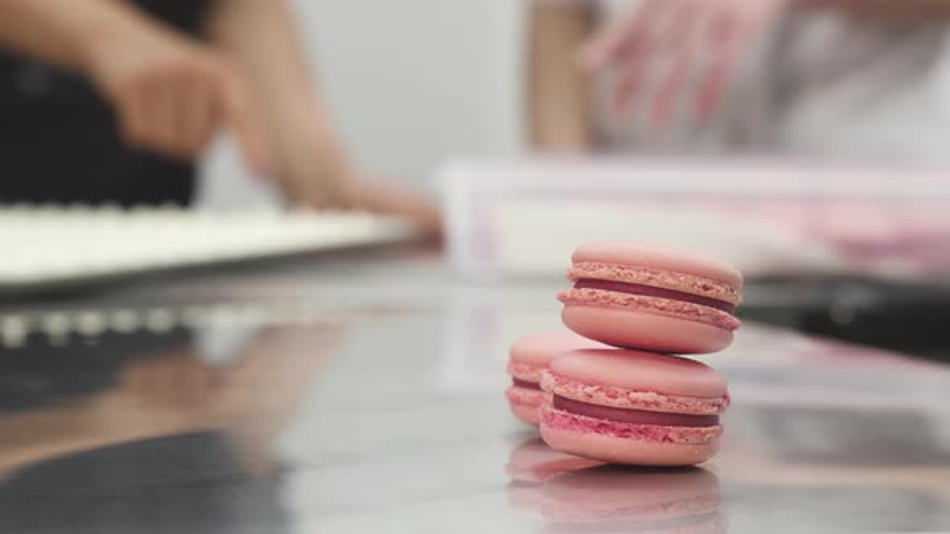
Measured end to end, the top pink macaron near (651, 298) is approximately 4.4 centimeters.
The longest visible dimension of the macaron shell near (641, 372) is 4.4 centimeters.
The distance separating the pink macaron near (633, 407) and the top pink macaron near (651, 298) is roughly 2.8 centimeters.
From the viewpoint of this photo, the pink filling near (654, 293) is 44.5 centimeters away.
